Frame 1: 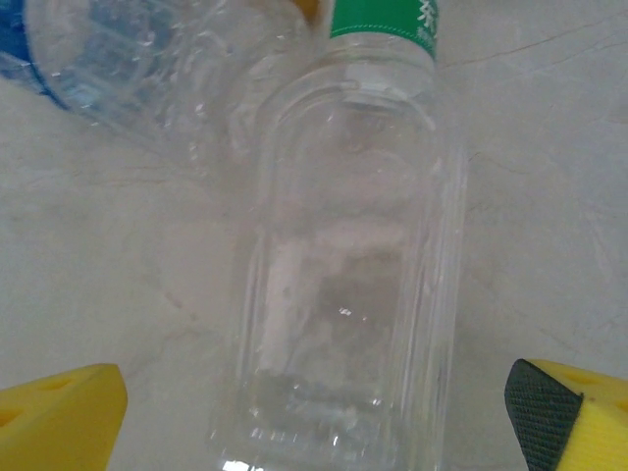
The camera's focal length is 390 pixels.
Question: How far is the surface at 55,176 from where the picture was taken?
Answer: Approx. 17.8 cm

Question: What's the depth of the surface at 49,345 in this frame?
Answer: Approx. 16.6 cm

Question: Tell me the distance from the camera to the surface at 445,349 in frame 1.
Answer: Approx. 13.6 cm

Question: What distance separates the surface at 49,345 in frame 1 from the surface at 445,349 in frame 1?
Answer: Approx. 16.4 cm

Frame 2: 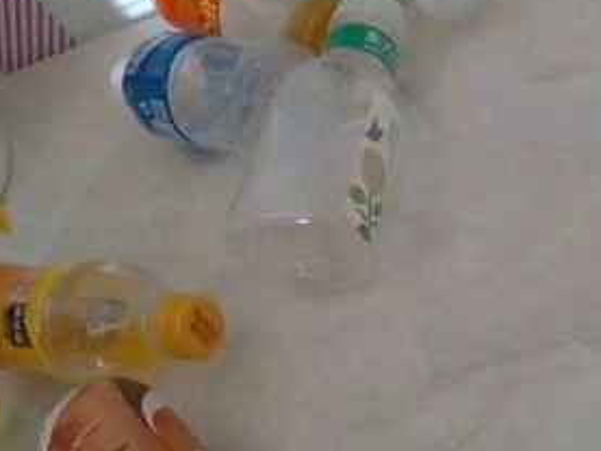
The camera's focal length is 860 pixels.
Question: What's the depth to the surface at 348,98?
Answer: Approx. 40.7 cm

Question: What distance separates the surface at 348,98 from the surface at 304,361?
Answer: Approx. 12.5 cm

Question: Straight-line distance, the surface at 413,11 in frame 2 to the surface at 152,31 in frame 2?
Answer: Approx. 24.3 cm

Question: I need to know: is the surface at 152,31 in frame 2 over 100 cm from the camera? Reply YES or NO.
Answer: NO

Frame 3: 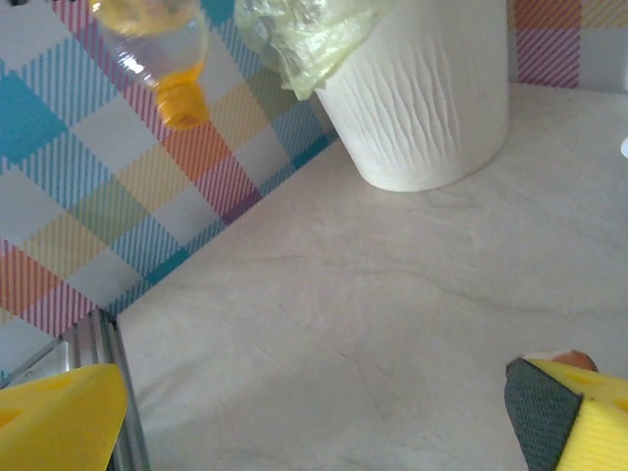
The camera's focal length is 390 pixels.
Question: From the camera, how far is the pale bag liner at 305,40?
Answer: Approx. 39.1 cm

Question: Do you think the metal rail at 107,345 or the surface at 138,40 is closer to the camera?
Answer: The surface at 138,40

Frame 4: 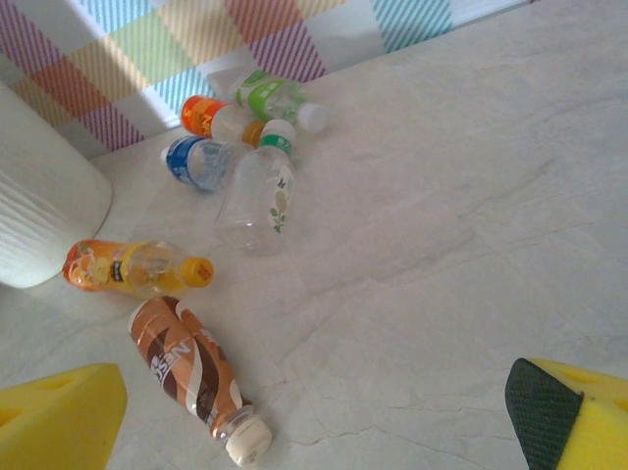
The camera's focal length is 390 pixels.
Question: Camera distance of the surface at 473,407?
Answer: Approx. 25.5 cm

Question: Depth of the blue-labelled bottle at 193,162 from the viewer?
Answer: Approx. 46.8 cm

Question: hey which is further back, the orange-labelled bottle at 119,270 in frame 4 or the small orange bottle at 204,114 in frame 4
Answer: The small orange bottle

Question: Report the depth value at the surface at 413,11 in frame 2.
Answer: Approx. 49.8 cm

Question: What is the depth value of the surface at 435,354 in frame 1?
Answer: Approx. 13.6 cm

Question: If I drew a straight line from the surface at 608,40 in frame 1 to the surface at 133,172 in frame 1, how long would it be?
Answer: Approx. 19.4 cm

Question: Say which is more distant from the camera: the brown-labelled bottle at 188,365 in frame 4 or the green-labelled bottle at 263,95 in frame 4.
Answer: The green-labelled bottle

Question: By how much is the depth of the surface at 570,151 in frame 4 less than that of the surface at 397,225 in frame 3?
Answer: 16.4 cm

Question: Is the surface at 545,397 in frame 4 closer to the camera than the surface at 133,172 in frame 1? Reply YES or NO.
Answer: YES

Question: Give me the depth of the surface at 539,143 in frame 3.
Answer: Approx. 48.0 cm

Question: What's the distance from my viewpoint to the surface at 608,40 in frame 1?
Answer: Approx. 14.0 cm

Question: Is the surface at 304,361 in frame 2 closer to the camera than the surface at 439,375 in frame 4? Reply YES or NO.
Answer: NO

